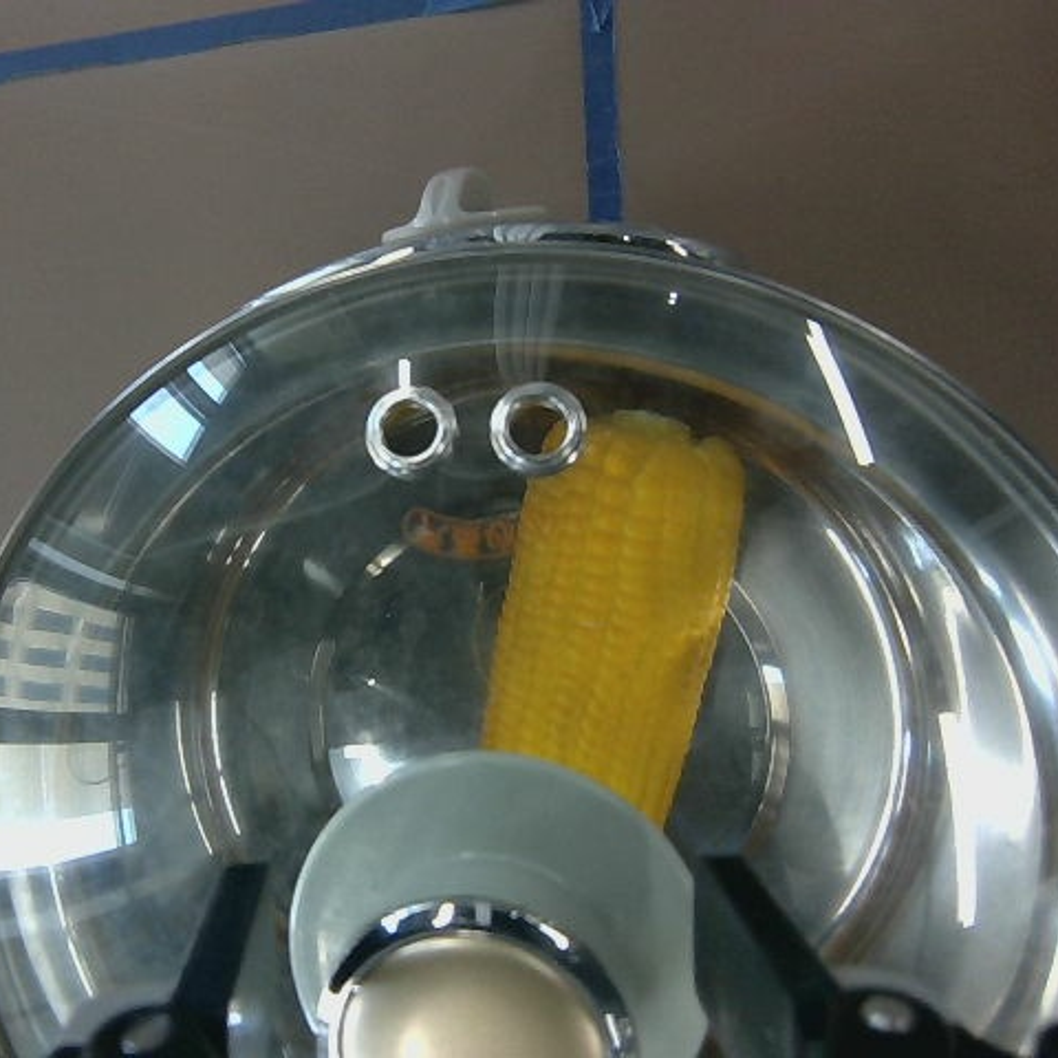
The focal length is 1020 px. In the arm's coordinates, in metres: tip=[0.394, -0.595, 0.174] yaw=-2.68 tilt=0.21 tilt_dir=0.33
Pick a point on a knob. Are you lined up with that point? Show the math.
Knob: at (468, 1017)
Where the gripper would land: (481, 905)
Error right in the picture ~ 0.000 m
Error up in the picture ~ -0.008 m
Picture right, in the arm's axes = (cos(yaw), sin(yaw)) = (cos(-2.68), sin(-2.68)) = (-0.895, -0.445)
Picture up, in the arm's axes = (-sin(yaw), cos(yaw)) = (0.445, -0.895)
Move = error right * picture right + error up * picture up = 0.000 * (-0.895, -0.445) + (-0.008) * (0.445, -0.895) = (-0.004, 0.007) m
Goal = tip + move = (0.394, -0.595) + (-0.004, 0.007) = (0.390, -0.588) m
Length of the move = sqrt((-0.004)**2 + 0.007**2) = 0.008 m
Lined up (within 0.02 m)? 0.008 < 0.02, so yes
